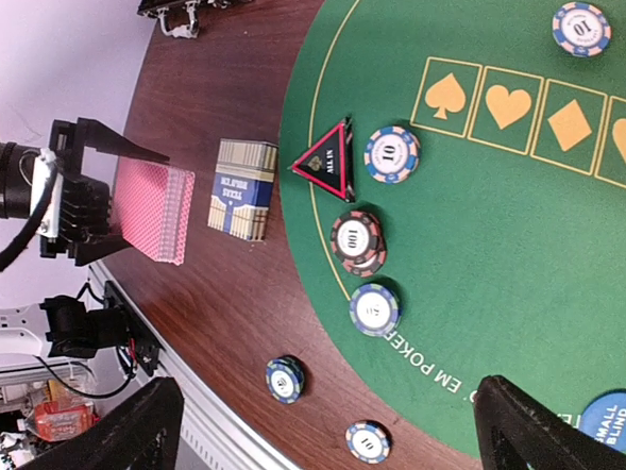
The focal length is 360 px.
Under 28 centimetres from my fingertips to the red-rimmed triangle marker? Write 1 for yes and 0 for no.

1

